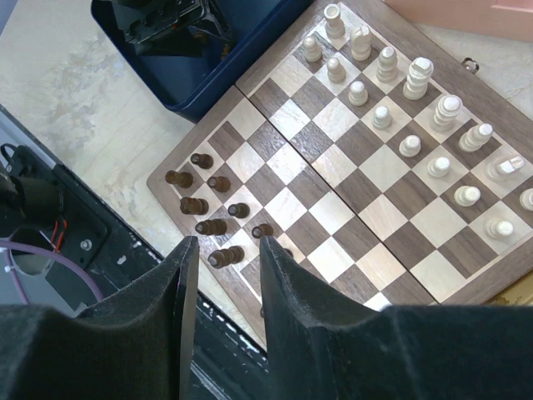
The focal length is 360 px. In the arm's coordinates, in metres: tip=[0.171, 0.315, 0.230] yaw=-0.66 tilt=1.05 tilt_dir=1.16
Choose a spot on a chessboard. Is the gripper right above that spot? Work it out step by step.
Chessboard: at (369, 221)
Going straight down, the gripper lands at: (314, 242)
Offset right in the image ≈ 0.047 m
Offset up in the image ≈ 0.019 m
Image right, in the arm's axes = (cos(yaw), sin(yaw)) = (cos(-0.66), sin(-0.66)) = (0.790, -0.613)
Image up, in the arm's axes = (-sin(yaw), cos(yaw)) = (0.613, 0.790)
Move = offset right × image right + offset up × image up = 0.047 × (0.790, -0.613) + 0.019 × (0.613, 0.790) = (0.049, -0.014) m
Goal = tip + move = (0.171, 0.315) + (0.049, -0.014) = (0.220, 0.301) m
Length of the move = √(0.049² + (-0.014)²) = 0.051 m
Lined up (within 0.02 m)? 0.051 ≥ 0.02, so no
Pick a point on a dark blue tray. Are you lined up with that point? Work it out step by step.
Dark blue tray: at (187, 81)
Going straight down, the gripper lands at: (314, 242)
Offset right in the image ≈ -0.140 m
Offset up in the image ≈ 0.184 m
Image right, in the arm's axes = (cos(yaw), sin(yaw)) = (cos(-0.66), sin(-0.66)) = (0.790, -0.613)
Image up, in the arm's axes = (-sin(yaw), cos(yaw)) = (0.613, 0.790)
Move = offset right × image right + offset up × image up = -0.140 × (0.790, -0.613) + 0.184 × (0.613, 0.790) = (0.002, 0.231) m
Goal = tip + move = (0.171, 0.315) + (0.002, 0.231) = (0.173, 0.546) m
Length of the move = √(0.002² + 0.231²) = 0.231 m
Lined up (within 0.02 m)? 0.231 ≥ 0.02, so no
